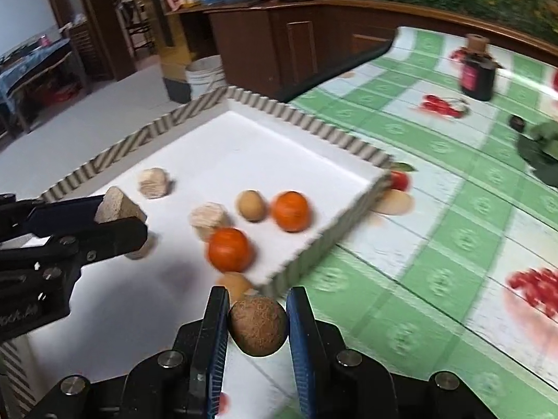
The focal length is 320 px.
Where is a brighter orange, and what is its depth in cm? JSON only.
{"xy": [291, 211], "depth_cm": 23.9}
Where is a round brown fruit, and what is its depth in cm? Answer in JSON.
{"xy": [259, 324], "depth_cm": 10.6}
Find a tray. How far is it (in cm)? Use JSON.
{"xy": [233, 140], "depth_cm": 34.6}
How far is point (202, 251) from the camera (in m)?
0.252
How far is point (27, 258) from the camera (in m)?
0.104
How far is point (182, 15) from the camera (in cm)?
171.6
